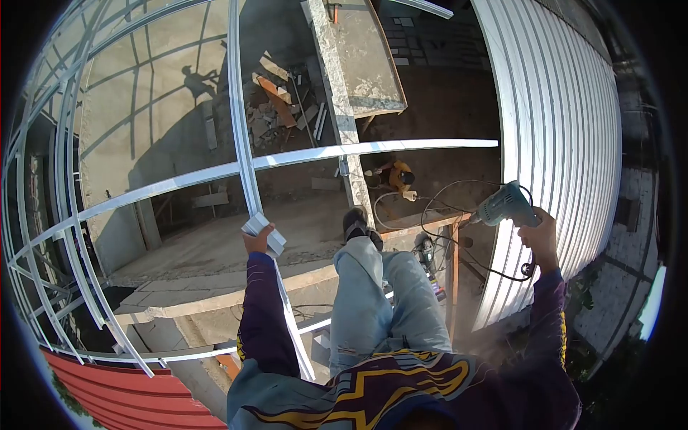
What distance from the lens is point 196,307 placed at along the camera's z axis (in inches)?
36.21

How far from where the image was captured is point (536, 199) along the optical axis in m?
1.775

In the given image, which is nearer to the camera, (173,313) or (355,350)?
(355,350)

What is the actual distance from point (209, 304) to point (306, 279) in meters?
0.553

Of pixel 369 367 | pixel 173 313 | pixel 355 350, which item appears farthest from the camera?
pixel 173 313

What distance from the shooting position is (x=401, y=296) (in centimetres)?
60.7

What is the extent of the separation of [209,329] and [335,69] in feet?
7.525

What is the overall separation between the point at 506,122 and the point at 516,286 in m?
2.139

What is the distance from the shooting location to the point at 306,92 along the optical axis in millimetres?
3957

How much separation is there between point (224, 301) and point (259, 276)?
66.0cm

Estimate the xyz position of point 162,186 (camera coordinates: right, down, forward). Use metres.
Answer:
(-0.620, -0.087, 0.600)

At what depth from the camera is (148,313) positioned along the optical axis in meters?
0.829

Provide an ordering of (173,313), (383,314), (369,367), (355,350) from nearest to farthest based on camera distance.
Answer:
(369,367)
(355,350)
(383,314)
(173,313)

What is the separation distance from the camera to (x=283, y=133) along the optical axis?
4.111 m

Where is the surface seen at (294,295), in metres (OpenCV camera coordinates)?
(-0.309, 0.620, 1.516)

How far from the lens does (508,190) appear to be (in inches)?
16.01

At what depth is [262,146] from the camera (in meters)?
4.290

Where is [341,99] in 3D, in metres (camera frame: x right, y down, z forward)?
(0.027, -0.571, 1.031)

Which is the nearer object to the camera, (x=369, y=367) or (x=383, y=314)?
(x=369, y=367)

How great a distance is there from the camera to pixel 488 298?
220.0 cm

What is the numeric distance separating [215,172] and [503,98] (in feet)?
7.340

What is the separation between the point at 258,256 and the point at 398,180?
2.725 m
